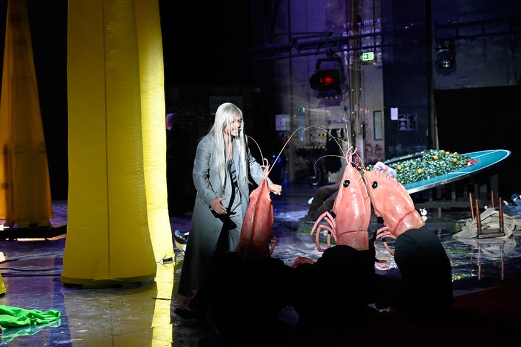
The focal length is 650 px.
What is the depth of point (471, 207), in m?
8.750
